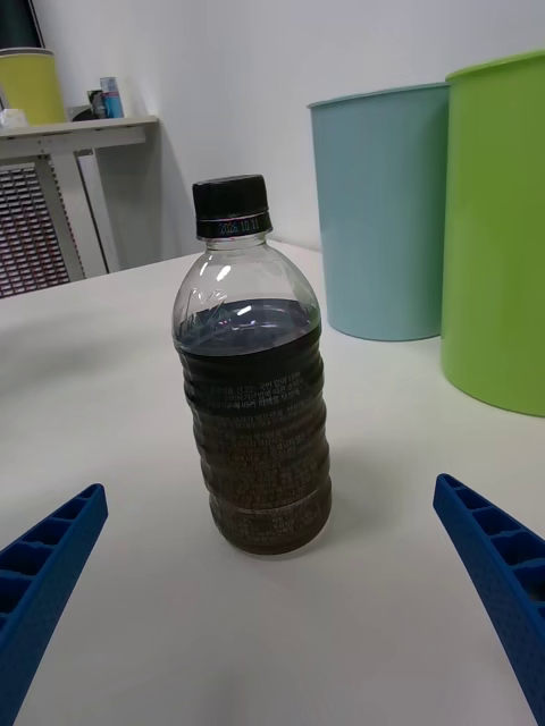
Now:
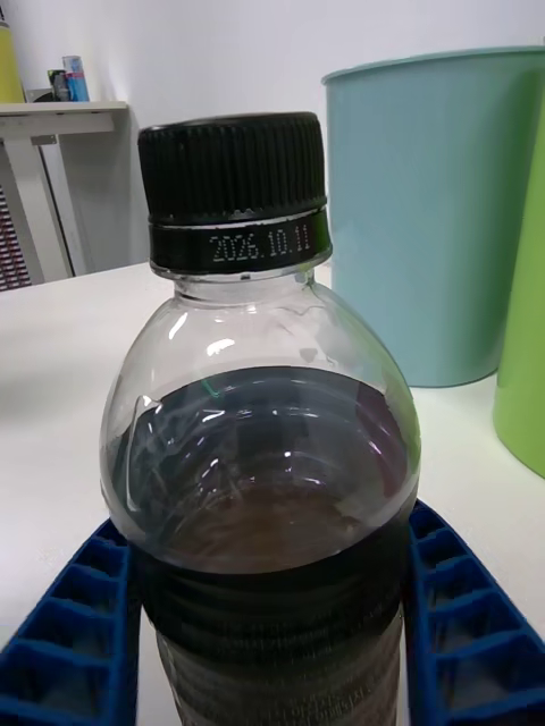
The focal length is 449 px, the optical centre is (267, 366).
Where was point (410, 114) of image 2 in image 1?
[366, 133]
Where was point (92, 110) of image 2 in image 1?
[126, 125]
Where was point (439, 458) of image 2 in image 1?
[393, 386]
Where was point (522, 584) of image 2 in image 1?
[430, 451]
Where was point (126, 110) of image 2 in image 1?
[157, 123]
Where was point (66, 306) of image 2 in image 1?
[111, 295]
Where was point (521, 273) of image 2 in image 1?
[444, 246]
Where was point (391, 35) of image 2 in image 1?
[377, 59]
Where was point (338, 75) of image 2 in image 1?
[318, 105]
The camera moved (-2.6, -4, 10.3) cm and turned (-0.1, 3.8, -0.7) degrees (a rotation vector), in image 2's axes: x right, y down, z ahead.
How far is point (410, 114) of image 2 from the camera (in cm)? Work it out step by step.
Same point in image 1: (366, 133)
Lens distortion: small
Without the rotation = (366, 133) rotated by (0.1, -3.8, 0.7) degrees = (338, 136)
Disparity in x = 338 - 410 = -72 px
Pixels from centre = 338 - 267 = 71 px
Depth = (focal length * move right - pixels from centre * move ahead) / disparity = (449 * (-2.6) - 71 * 10.3) / (-72) = (-1167.4 - 731.3) / (-72) = -1898.7 / (-72) = 26.4 cm
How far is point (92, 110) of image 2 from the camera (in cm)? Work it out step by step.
Same point in image 1: (126, 125)
Lens distortion: small
Without the rotation = (126, 125) rotated by (0.1, -3.8, 0.7) degrees = (95, 116)
Disparity in y = 116 - 110 = 6 px, too small to triangulate
Estimated depth: about 122.3 cm
